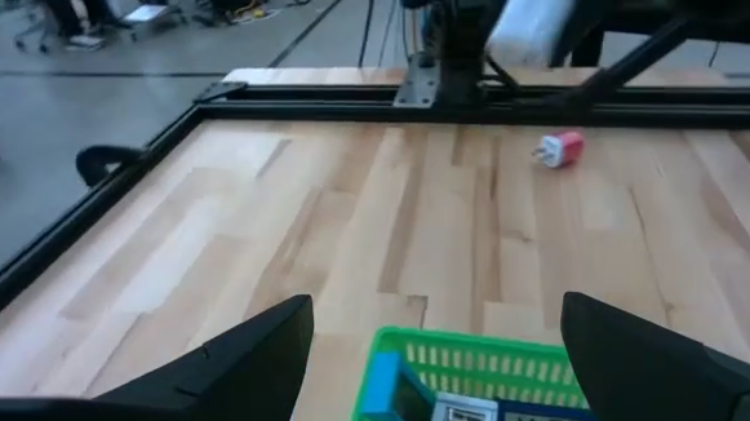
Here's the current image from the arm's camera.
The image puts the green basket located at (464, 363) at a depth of 248 mm.
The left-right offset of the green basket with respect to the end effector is 27 mm to the right.
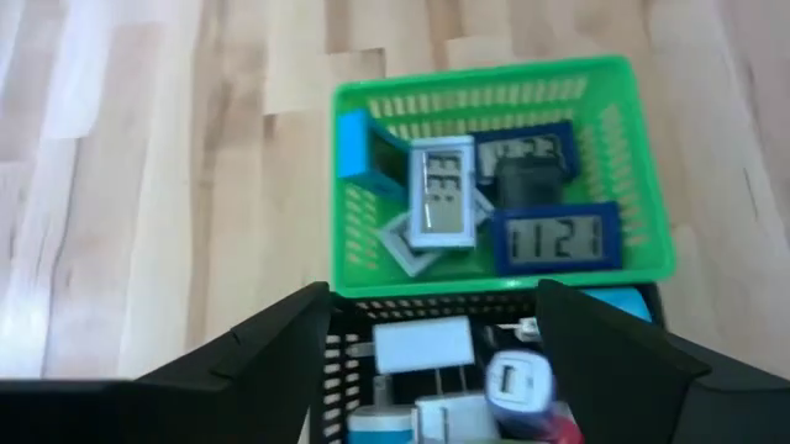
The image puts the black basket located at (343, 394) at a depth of 199 mm.
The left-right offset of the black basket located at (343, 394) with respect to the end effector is 38 mm to the left.
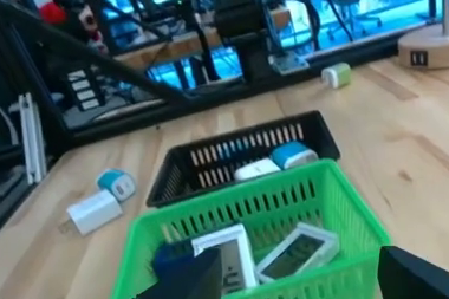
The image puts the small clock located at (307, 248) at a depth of 269 mm.
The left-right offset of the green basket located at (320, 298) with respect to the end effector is 14 mm to the right.
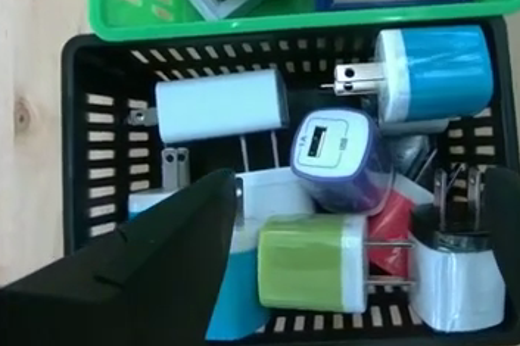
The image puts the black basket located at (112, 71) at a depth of 181 mm.
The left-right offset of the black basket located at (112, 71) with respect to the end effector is 88 mm to the left.
